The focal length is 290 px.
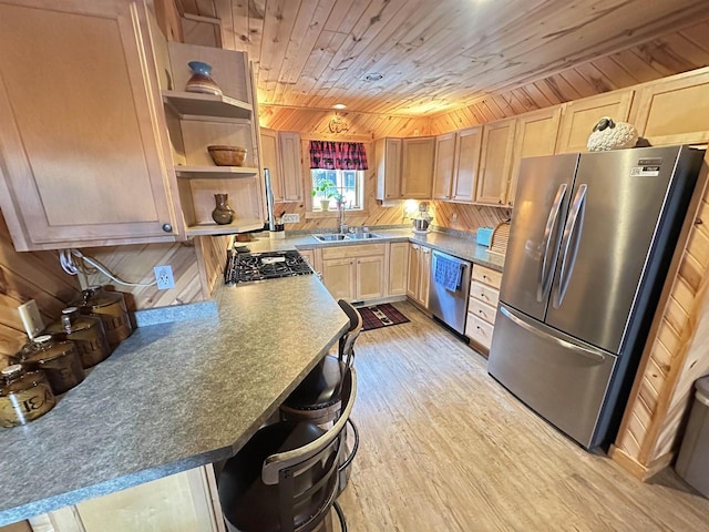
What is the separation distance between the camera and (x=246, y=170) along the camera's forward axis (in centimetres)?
141

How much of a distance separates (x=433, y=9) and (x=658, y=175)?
56.3 inches

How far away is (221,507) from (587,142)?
277 centimetres

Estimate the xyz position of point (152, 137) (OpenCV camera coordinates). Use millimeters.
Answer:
(-727, -460, 1060)

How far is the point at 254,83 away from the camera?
1539 millimetres

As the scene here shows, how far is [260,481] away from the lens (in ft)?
3.33

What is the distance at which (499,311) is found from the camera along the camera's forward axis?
238cm

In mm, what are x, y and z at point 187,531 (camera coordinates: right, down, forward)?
(-521, 829, 920)

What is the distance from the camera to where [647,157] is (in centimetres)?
143

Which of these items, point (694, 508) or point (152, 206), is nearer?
point (152, 206)

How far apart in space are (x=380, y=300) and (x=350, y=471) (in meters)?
2.46

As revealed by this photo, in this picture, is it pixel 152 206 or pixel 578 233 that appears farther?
pixel 578 233

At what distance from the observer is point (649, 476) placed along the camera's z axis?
1672 mm

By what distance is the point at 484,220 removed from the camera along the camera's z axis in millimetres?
3451

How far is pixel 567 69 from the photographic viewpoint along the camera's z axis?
98.3 inches

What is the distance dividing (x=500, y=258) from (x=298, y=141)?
2.63 metres

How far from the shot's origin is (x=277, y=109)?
3615 millimetres

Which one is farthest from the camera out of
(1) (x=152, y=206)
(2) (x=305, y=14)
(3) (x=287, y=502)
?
(2) (x=305, y=14)

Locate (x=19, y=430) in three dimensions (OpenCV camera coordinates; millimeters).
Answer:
(-950, 466, 835)

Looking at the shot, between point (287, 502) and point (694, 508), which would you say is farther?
point (694, 508)

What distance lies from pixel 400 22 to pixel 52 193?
6.36 ft

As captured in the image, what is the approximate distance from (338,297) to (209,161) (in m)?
2.43

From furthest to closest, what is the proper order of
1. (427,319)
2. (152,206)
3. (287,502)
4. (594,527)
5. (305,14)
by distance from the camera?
(427,319)
(305,14)
(594,527)
(152,206)
(287,502)
